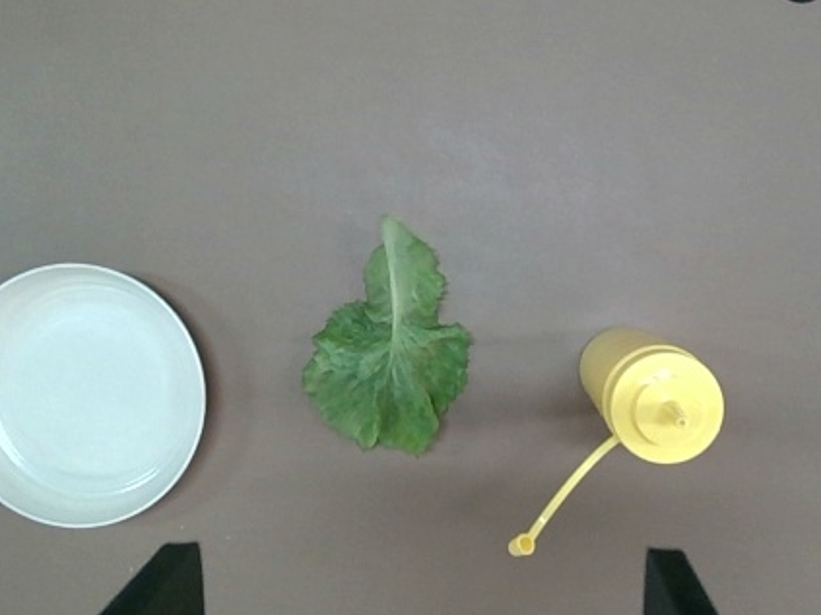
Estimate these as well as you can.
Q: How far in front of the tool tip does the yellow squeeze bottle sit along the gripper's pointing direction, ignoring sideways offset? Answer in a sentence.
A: Ignoring sideways offset, the yellow squeeze bottle is ahead of the fingertips along the gripper's axis by 23.1 centimeters.
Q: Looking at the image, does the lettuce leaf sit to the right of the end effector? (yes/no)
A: No.
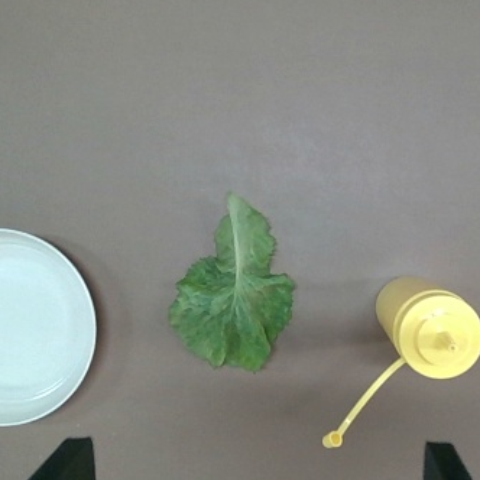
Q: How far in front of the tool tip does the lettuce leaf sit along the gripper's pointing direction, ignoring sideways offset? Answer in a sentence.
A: Ignoring sideways offset, the lettuce leaf is ahead of the fingertips along the gripper's axis by 39.0 centimeters.
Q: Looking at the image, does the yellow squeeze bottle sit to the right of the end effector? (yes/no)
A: Yes.
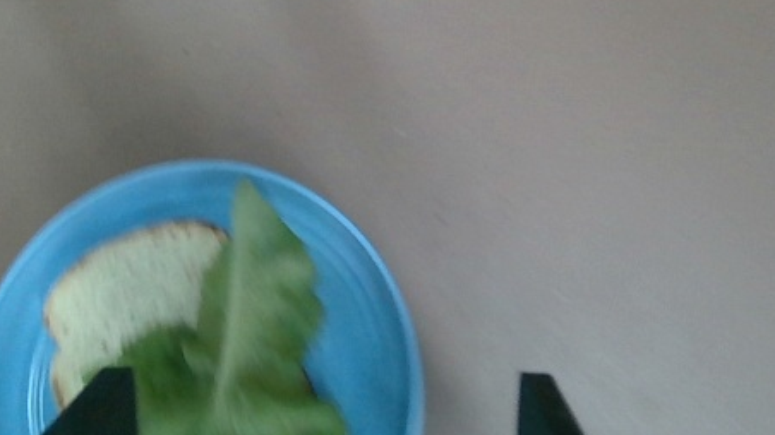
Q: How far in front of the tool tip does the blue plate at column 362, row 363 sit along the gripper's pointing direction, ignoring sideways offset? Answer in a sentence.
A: Ignoring sideways offset, the blue plate at column 362, row 363 is ahead of the fingertips along the gripper's axis by 12.1 centimeters.
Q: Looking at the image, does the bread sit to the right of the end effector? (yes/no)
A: No.
